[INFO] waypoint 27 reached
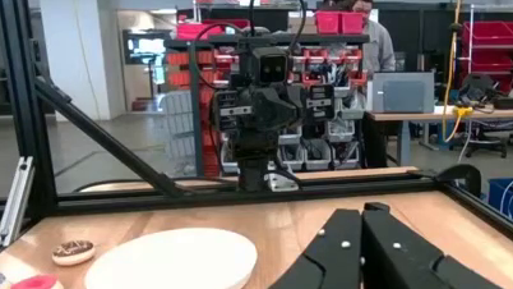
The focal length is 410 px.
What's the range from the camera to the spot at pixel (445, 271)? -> In camera coordinates, the spot at pixel (445, 271) has a depth of 6.4 centimetres.
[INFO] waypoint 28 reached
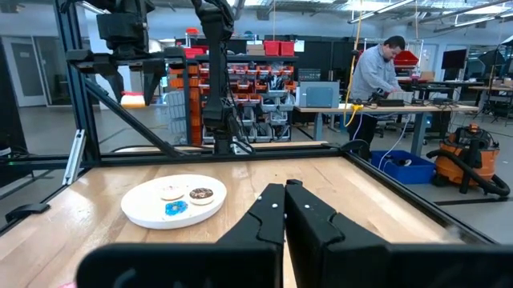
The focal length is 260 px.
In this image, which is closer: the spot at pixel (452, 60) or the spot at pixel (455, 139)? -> Between the spot at pixel (452, 60) and the spot at pixel (455, 139), the one closer to the camera is the spot at pixel (455, 139).
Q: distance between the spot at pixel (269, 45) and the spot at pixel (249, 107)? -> The spot at pixel (269, 45) and the spot at pixel (249, 107) are 61.2 centimetres apart.
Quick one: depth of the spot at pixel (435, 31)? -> The spot at pixel (435, 31) lies at roughly 473.1 centimetres from the camera.
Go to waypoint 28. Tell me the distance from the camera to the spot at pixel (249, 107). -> The camera sees the spot at pixel (249, 107) at a depth of 234.8 centimetres.
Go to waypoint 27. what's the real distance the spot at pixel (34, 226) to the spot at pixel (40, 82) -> Between the spot at pixel (34, 226) and the spot at pixel (40, 82), the distance is 23.8 centimetres.
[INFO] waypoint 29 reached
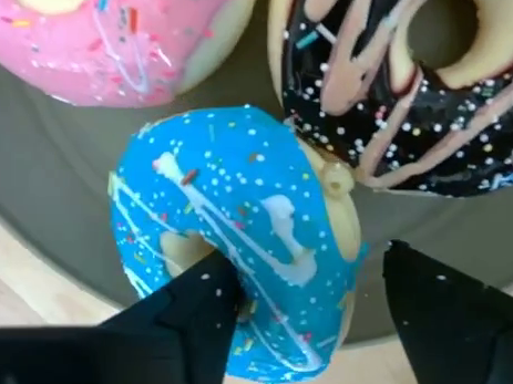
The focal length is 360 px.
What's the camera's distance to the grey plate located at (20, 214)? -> The camera depth at the grey plate located at (20, 214) is 12.7 centimetres.
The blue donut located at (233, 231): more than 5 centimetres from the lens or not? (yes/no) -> Yes.
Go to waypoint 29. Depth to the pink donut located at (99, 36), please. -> The pink donut located at (99, 36) has a depth from the camera of 8.2 centimetres.
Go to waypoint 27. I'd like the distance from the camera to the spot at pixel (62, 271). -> Along the camera's viewing axis, the spot at pixel (62, 271) is 56.8 centimetres out.
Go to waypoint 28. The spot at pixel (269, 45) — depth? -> The distance from the camera to the spot at pixel (269, 45) is 238.7 centimetres.
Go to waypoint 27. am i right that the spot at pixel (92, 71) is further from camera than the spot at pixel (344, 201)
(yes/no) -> Yes.
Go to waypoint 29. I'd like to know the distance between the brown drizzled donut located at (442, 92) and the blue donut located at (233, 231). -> The direct distance between the brown drizzled donut located at (442, 92) and the blue donut located at (233, 231) works out to 6.1 centimetres.
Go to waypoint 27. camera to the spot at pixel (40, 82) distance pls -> From where the picture was taken, the spot at pixel (40, 82) is about 73.5 centimetres away.
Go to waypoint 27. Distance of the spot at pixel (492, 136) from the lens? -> The distance from the camera to the spot at pixel (492, 136) is 375.5 centimetres.
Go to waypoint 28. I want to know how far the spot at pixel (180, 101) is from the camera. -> The distance between the camera and the spot at pixel (180, 101) comes out to 272.3 centimetres.
